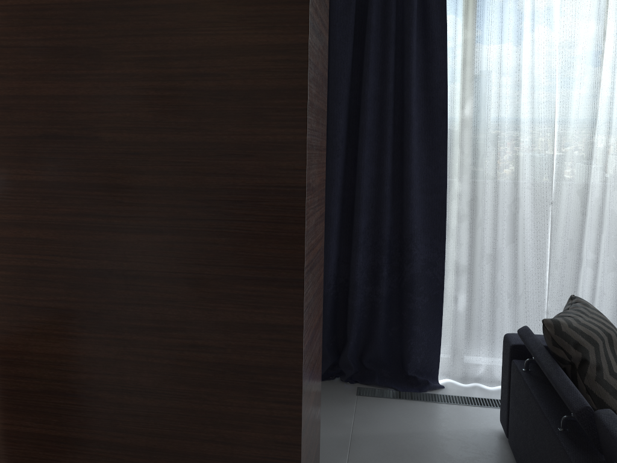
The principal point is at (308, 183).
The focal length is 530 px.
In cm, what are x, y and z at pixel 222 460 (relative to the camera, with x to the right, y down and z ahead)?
(-27, 87, 166)

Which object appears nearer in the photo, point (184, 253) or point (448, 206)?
point (184, 253)

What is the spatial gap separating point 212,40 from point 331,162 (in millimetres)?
1638

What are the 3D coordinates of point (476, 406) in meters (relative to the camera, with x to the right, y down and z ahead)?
(0.93, 1.23, 2.95)

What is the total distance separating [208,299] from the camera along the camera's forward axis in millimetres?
1643

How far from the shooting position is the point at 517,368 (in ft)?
7.85

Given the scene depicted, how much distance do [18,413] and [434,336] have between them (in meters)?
2.24

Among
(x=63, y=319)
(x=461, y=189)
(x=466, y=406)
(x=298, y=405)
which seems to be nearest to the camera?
(x=298, y=405)

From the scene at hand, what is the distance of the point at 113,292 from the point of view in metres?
1.69

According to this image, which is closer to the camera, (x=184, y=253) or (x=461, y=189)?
(x=184, y=253)

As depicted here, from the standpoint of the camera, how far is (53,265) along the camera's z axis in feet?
5.64

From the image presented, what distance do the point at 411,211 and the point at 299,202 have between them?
1663mm

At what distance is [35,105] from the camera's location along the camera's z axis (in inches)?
66.8

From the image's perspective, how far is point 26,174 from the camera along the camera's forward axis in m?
1.72

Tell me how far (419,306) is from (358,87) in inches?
53.5

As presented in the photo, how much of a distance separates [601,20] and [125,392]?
2.98m

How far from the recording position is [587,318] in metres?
2.24

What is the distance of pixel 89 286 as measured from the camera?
5.59 ft

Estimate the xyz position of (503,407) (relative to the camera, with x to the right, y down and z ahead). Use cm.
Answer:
(97, 111, 264)

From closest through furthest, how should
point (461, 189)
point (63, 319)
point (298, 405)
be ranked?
point (298, 405)
point (63, 319)
point (461, 189)

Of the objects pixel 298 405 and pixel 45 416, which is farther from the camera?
pixel 45 416

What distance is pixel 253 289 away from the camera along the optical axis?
1.62 metres

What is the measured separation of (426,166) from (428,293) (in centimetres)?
76
